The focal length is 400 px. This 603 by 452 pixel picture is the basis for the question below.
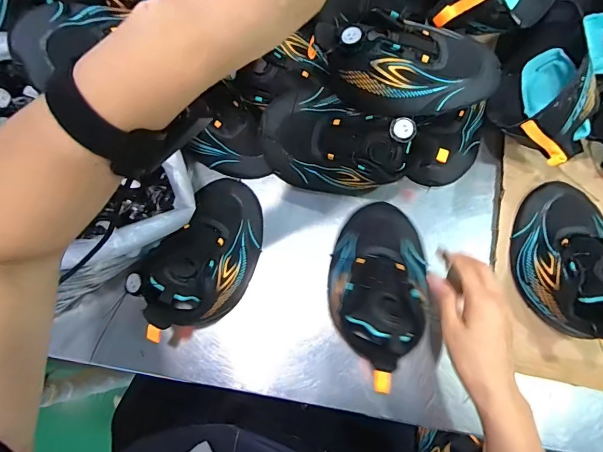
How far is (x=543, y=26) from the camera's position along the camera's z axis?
512 mm

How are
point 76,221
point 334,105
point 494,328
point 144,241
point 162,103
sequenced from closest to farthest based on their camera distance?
point 162,103 → point 76,221 → point 494,328 → point 144,241 → point 334,105

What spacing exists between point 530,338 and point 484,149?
9.54 inches

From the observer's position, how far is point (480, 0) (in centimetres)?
43.9

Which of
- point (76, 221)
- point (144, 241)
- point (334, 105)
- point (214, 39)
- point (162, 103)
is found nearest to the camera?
point (214, 39)

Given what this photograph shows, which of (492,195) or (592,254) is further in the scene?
(492,195)

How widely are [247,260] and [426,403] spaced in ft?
0.875

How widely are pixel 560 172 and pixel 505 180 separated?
7.3 cm

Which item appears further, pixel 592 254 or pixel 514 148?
pixel 514 148

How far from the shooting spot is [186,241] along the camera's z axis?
436 millimetres

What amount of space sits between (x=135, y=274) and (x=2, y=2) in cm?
28.3

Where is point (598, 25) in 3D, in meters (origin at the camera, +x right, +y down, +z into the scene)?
(0.385, -0.261, 0.513)

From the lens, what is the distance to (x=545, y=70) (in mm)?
498

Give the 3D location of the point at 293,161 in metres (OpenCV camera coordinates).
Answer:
(-0.009, -0.078, 0.483)

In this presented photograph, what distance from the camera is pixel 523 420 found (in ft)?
1.117

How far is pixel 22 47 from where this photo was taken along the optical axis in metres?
0.342

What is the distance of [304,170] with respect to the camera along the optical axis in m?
0.487

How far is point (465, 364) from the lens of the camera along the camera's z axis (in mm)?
353

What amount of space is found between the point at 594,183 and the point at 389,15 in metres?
0.335

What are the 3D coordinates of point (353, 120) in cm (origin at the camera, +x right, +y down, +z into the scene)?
(5.9, -11.9, 44.7)

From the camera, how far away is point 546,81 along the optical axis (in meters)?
0.498

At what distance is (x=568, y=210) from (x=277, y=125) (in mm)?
362

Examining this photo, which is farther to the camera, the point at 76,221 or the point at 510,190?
the point at 510,190
